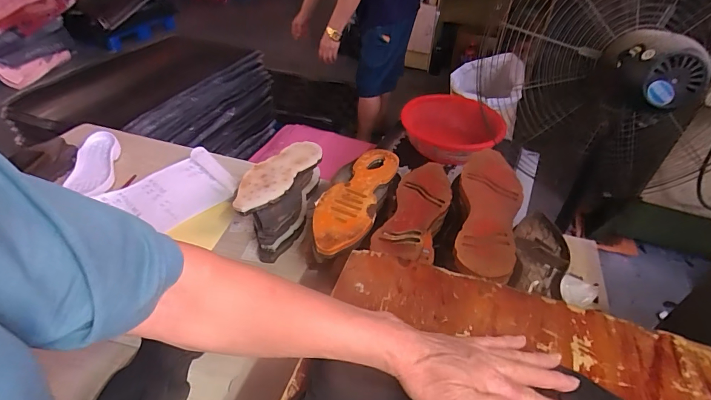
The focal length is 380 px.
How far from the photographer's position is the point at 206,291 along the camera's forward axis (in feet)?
1.074

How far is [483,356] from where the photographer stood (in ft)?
1.171

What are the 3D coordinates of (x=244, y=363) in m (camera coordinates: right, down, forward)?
(-0.173, 0.257, 0.595)

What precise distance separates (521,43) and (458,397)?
8.919 ft

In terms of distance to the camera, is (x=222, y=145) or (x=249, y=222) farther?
(x=222, y=145)

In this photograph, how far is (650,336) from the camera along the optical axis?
0.418 metres

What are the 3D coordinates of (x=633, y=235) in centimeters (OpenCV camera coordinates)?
(129.7, 16.5, 177.4)

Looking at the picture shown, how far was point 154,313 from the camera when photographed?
316 mm

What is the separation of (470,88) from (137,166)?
5.332 ft

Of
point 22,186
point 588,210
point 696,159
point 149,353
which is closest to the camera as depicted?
point 22,186

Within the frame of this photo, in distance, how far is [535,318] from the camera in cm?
43.8

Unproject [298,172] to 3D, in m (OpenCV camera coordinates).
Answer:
(-0.118, -0.058, 0.794)

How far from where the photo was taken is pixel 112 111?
1.646 m

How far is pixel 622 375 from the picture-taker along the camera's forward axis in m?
0.392

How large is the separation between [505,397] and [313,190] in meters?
0.631

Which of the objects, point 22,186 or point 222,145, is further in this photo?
point 222,145

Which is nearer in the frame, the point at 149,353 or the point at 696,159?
the point at 149,353

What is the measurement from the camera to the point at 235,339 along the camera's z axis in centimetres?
33.6

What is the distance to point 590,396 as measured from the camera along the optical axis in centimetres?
36.3

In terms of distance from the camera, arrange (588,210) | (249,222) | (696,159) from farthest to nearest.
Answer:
(588,210) → (696,159) → (249,222)

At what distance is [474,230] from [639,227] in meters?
1.575

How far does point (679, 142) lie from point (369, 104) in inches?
52.81

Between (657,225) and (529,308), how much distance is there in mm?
1703
